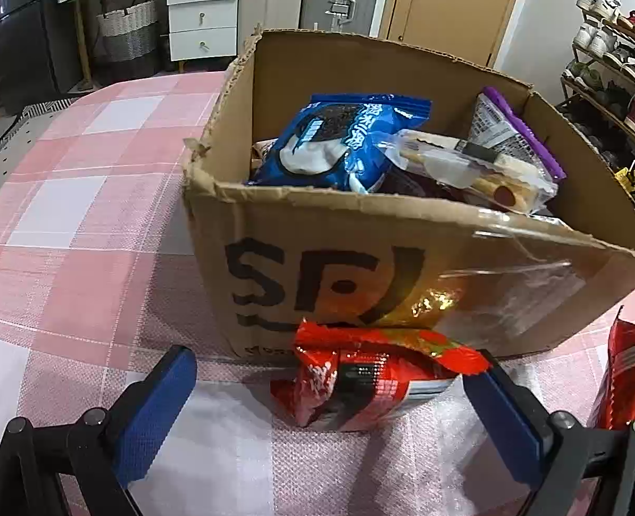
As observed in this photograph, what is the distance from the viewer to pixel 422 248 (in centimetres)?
7.5

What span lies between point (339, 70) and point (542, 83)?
2790mm

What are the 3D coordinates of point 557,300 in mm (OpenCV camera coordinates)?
(96, 17, 102)

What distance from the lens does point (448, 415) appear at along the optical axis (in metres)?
0.132

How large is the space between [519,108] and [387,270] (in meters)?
0.201

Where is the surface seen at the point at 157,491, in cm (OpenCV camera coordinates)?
(-6.8, 9.7, 9.5)

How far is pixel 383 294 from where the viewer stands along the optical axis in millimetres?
91

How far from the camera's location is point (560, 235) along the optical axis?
0.073 m

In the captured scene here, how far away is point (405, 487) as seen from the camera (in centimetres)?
10.9

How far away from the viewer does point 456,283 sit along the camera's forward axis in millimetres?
87

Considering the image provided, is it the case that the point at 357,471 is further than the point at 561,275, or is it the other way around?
the point at 357,471

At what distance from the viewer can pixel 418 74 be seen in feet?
0.542

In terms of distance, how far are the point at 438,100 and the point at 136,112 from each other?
288 mm

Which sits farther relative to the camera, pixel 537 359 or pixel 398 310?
pixel 537 359

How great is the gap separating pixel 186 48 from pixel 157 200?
1.792 metres

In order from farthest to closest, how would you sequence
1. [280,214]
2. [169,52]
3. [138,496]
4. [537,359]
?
[169,52], [537,359], [138,496], [280,214]

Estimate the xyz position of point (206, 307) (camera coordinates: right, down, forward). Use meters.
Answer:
(-0.056, 0.025, 0.153)

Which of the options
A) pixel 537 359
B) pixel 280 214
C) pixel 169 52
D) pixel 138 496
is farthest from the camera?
pixel 169 52

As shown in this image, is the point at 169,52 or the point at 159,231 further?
the point at 169,52

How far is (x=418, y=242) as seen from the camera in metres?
0.073

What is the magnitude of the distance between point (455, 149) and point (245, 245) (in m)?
0.087

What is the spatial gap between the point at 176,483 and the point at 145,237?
13.8 centimetres

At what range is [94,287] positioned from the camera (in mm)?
150
